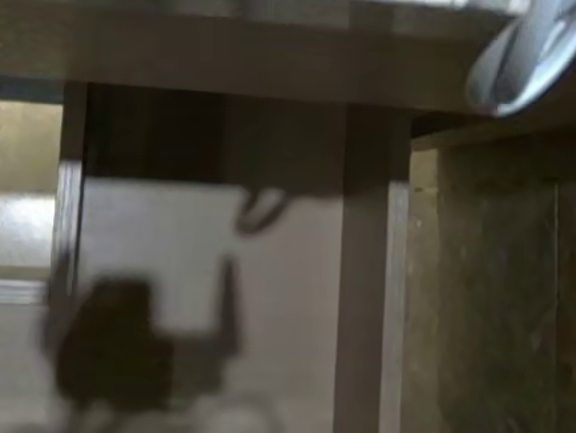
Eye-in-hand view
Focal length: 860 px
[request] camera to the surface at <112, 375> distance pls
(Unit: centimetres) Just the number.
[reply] 69.0
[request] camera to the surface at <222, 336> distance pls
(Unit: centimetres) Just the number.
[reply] 71.5
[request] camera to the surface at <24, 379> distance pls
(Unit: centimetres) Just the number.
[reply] 67.2
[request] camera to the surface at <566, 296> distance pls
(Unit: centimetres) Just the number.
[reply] 60.8
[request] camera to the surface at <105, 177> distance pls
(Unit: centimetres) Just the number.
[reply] 68.7
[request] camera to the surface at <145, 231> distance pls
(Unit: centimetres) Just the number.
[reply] 69.8
